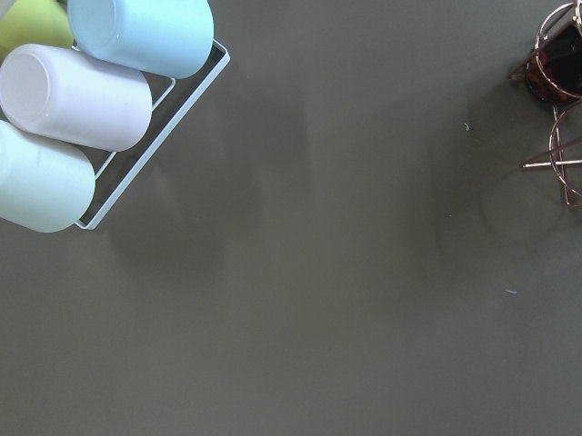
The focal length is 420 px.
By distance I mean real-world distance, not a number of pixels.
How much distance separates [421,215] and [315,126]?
138 millimetres

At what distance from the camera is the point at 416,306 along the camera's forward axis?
406 mm

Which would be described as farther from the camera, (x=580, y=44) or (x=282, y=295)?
(x=282, y=295)

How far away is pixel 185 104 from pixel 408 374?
34.3 cm

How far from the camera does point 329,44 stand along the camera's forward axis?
0.43 m

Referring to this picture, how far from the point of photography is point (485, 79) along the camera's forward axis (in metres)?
0.42

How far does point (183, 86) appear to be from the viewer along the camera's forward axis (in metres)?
0.44

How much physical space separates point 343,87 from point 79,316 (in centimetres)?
35.2

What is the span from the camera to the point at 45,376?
42.2 centimetres

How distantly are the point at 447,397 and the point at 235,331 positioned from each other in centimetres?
21.0

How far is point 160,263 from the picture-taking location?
0.42 meters

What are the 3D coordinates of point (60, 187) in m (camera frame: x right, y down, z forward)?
(-0.172, -0.025, 0.315)

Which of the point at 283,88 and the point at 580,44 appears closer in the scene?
the point at 580,44

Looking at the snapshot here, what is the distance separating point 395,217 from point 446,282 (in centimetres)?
8.0

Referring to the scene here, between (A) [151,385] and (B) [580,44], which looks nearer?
(B) [580,44]

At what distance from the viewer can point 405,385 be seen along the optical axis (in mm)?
401

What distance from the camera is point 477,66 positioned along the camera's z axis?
422mm

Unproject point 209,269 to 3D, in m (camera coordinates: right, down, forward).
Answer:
(-0.081, 0.049, 0.421)

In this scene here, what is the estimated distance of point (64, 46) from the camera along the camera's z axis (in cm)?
34.9

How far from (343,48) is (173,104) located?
183mm

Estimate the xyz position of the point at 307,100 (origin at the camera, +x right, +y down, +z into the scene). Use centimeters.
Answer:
(1.7, -12.2, 42.9)
